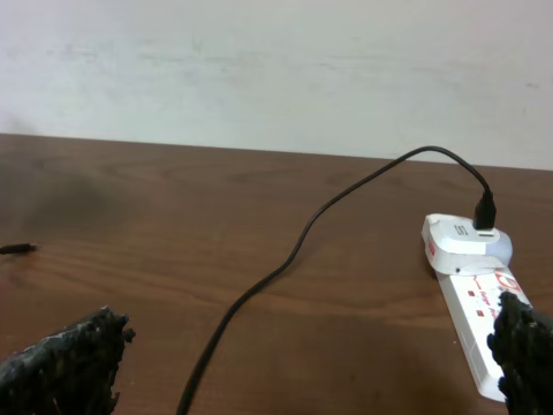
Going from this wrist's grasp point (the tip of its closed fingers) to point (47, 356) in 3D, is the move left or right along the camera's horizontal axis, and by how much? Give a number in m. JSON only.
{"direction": "left", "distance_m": 0.050}

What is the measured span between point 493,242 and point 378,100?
0.319m

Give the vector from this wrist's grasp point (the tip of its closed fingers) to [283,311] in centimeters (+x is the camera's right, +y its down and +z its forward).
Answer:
(0.1, 5.5, 22.6)

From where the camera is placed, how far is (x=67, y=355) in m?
0.077

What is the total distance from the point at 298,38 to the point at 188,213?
11.58 inches

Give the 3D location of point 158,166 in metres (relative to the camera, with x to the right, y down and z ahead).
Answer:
(-0.176, -0.062, 0.573)

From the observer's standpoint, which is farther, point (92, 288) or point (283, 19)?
point (283, 19)

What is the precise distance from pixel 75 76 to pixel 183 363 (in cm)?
52.5

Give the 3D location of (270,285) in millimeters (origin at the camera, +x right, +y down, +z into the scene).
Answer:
(-5, 72, 349)

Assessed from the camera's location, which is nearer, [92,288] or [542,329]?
[542,329]

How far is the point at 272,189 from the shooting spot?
0.505 m

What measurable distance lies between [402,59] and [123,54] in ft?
1.368

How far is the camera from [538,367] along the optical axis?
2.97 inches

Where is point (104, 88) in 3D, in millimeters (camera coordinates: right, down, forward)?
(-274, -191, 612)

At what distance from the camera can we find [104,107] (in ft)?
2.066

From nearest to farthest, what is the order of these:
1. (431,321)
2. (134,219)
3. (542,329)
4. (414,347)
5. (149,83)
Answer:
(542,329) → (414,347) → (431,321) → (134,219) → (149,83)

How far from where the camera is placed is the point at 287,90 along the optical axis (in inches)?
22.46

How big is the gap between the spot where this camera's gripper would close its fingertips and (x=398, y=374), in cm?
20.9

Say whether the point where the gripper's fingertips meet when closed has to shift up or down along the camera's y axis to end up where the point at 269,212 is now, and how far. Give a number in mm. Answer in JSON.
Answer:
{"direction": "up", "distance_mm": 28}

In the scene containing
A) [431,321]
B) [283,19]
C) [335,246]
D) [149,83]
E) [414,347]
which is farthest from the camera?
[149,83]

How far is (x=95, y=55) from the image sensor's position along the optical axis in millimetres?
587

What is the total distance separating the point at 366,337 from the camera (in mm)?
295

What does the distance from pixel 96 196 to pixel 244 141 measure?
240 mm

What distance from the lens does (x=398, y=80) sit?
54.0 centimetres

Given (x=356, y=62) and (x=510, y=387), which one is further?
(x=356, y=62)

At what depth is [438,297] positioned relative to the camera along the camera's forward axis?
32.8 centimetres

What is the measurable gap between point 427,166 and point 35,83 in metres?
0.643
